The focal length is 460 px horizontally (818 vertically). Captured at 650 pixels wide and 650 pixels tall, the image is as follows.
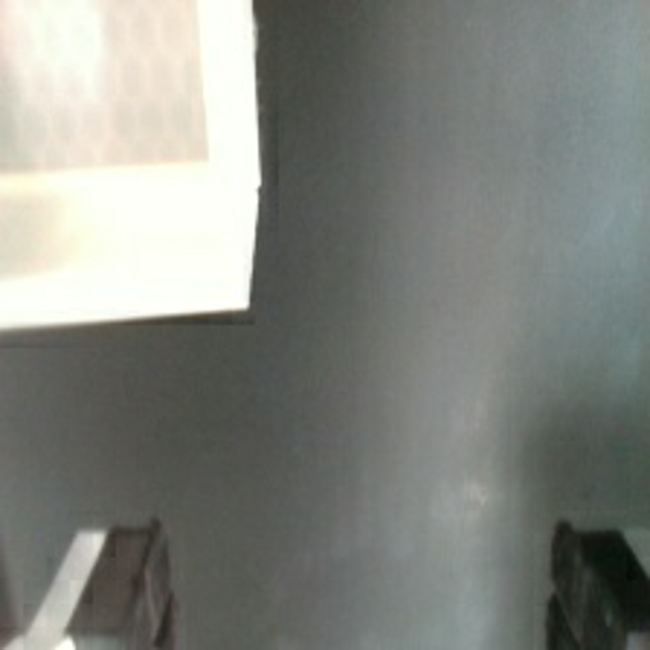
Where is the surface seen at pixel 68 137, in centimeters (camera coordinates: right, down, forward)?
(-6.3, -2.5, 11.0)

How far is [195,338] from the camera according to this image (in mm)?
127

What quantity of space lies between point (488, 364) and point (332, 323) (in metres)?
0.049

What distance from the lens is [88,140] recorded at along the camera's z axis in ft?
0.363

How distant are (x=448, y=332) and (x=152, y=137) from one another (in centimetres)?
8.5

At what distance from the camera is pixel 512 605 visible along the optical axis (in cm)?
16.4

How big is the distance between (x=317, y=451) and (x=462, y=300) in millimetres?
50

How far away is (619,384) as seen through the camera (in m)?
0.145

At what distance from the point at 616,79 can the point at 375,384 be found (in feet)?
0.259

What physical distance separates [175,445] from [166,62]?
0.062 m

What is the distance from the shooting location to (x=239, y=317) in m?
0.127

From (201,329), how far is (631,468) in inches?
5.58

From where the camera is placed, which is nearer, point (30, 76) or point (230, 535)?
point (30, 76)

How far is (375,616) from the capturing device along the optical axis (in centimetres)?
15.9

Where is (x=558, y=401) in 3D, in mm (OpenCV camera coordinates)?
(72, 14, 144)

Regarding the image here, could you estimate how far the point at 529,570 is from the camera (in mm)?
161

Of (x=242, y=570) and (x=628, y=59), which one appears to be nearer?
(x=628, y=59)

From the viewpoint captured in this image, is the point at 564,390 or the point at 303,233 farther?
the point at 564,390

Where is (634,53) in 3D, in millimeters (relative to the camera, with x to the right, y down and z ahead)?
(79, -39, 120)

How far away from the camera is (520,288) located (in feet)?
0.437

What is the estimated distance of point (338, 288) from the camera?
0.419 feet
